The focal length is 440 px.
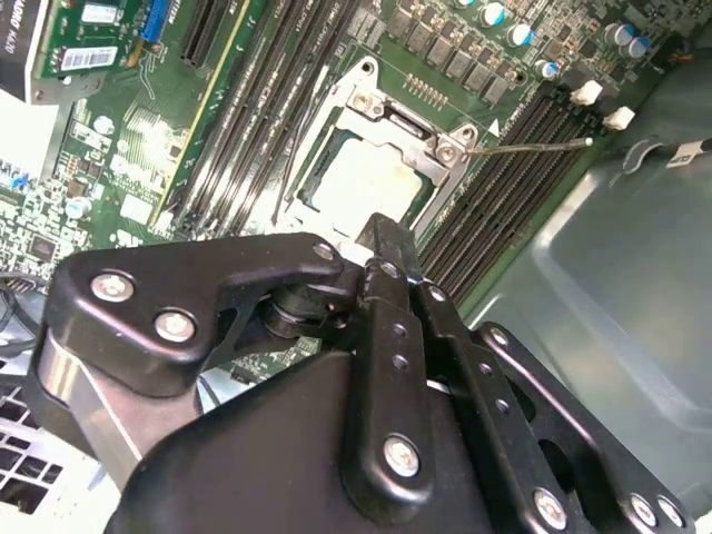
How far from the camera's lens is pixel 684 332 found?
0.145 metres

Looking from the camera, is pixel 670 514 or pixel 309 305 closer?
pixel 670 514

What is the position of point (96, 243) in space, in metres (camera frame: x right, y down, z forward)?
(-0.137, -0.012, 0.232)

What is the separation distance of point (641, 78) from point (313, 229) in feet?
0.560

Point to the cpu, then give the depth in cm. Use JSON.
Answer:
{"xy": [367, 185], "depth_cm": 21.4}

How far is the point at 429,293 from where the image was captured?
0.131 m

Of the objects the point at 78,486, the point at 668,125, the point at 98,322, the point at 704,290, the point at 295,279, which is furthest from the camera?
the point at 78,486

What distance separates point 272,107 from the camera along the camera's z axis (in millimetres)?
201

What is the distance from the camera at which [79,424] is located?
0.228 ft

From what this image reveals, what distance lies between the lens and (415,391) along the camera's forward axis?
0.077 metres

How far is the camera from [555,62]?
19.8 cm

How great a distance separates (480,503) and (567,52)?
0.654 feet

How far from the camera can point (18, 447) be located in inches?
9.32

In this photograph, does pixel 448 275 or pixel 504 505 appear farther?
pixel 448 275

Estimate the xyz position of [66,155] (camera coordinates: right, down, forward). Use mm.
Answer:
(-139, -53, 211)

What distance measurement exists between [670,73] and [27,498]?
0.374 m

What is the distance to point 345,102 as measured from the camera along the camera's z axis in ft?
0.659

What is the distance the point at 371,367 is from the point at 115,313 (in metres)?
0.042
